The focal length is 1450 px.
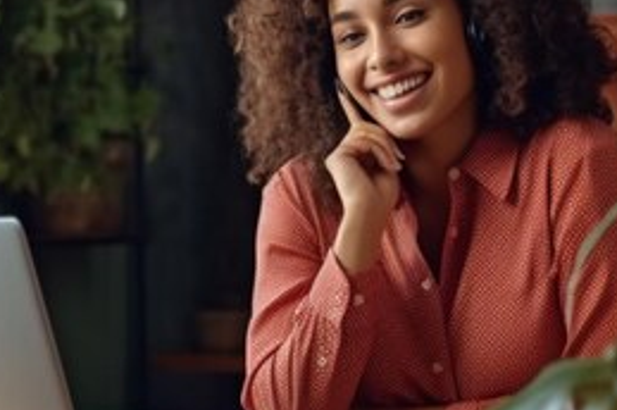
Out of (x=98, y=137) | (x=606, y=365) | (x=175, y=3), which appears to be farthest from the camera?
(x=175, y=3)

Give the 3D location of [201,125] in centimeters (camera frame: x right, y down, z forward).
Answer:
(-25, -18, 332)

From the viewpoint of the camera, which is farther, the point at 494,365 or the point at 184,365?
the point at 184,365

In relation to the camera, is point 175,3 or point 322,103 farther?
point 175,3

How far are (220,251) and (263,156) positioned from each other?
4.04ft

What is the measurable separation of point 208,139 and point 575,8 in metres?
1.42

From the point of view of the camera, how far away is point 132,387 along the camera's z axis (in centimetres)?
314

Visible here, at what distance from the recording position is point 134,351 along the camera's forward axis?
124 inches

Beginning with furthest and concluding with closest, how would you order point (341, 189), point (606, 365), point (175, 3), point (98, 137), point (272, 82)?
1. point (175, 3)
2. point (98, 137)
3. point (272, 82)
4. point (341, 189)
5. point (606, 365)

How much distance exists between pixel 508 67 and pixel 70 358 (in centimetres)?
137

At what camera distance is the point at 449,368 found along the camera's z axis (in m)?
1.81

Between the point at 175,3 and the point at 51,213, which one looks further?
the point at 175,3

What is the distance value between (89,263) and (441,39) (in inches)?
52.1

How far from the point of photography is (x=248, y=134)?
218 centimetres

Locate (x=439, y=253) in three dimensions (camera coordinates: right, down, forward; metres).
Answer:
(0.18, 0.07, 1.98)

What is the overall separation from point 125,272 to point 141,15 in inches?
22.1

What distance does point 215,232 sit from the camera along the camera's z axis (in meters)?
3.35

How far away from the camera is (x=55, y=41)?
8.36 ft

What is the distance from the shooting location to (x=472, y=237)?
188 centimetres

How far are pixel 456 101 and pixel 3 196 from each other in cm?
113

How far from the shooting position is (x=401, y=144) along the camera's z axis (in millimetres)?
1998

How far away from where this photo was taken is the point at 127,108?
267cm

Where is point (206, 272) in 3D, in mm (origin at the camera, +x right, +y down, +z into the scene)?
(-234, 154, 3332)
